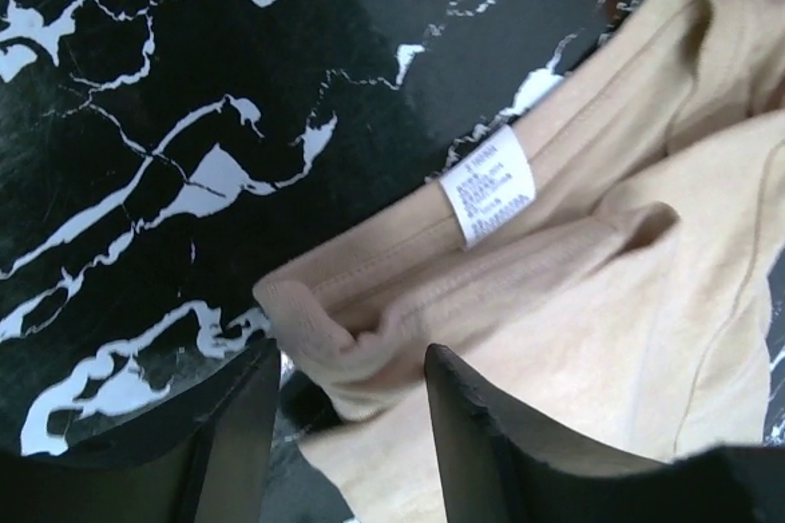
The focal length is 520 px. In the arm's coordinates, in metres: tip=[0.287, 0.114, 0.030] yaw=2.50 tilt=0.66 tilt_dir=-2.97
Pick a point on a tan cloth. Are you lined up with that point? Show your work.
Tan cloth: at (614, 306)
Spot straight below the gripper: (352, 358)
Gap right in the picture ≈ 0.104 m
Gap up in the picture ≈ -0.002 m
Picture right, in the arm's axes = (cos(yaw), sin(yaw)) = (cos(2.50), sin(2.50)) = (-0.801, 0.598)
Picture up, in the arm's axes = (-sin(yaw), cos(yaw)) = (-0.598, -0.801)
Move = gap right · picture right + gap up · picture up = 0.104 · (-0.801, 0.598) + (-0.002) · (-0.598, -0.801) = (-0.082, 0.064) m
Target = tip + move = (0.287, 0.114) + (-0.082, 0.064) = (0.205, 0.178) m
Distance to move = √((-0.082)² + 0.064²) = 0.104 m
Lined up (within 0.02 m)? 0.104 ≥ 0.02, so no
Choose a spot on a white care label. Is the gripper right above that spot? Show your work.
White care label: at (488, 186)
Spot straight below the gripper: (352, 358)
Gap right in the picture ≈ 0.051 m
Gap up in the picture ≈ 0.043 m
Picture right, in the arm's axes = (cos(yaw), sin(yaw)) = (cos(2.50), sin(2.50)) = (-0.801, 0.598)
Picture up, in the arm's axes = (-sin(yaw), cos(yaw)) = (-0.598, -0.801)
Move = gap right · picture right + gap up · picture up = 0.051 · (-0.801, 0.598) + 0.043 · (-0.598, -0.801) = (-0.067, -0.004) m
Target = tip + move = (0.287, 0.114) + (-0.067, -0.004) = (0.220, 0.110) m
Distance to move = √((-0.067)² + (-0.004)²) = 0.067 m
Lined up (within 0.02 m)? 0.067 ≥ 0.02, so no
